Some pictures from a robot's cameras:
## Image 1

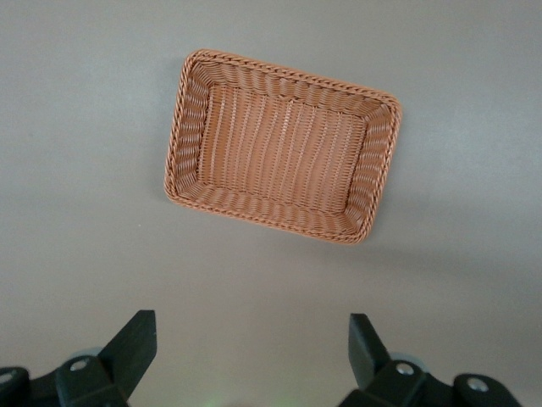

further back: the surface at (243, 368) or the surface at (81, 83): The surface at (243, 368)
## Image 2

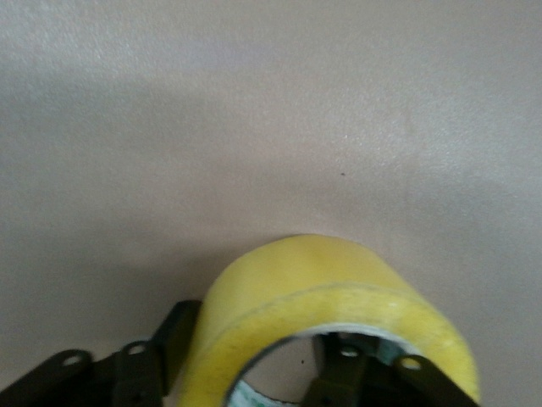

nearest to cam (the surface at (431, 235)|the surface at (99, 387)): The surface at (99, 387)
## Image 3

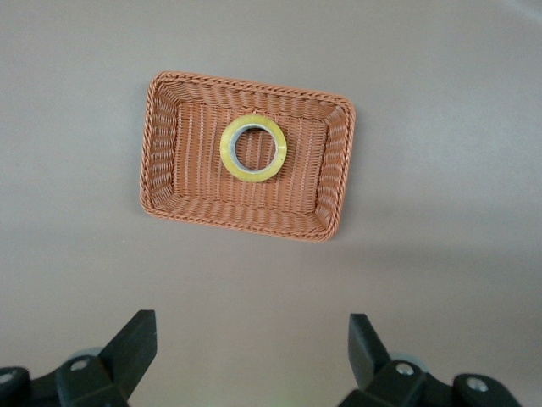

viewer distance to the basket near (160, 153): 58 cm
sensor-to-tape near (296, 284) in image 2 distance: 11 cm
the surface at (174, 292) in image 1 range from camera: 63 cm
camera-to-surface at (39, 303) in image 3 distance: 66 cm
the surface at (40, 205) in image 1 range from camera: 60 cm
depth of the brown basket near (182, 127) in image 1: 53 cm
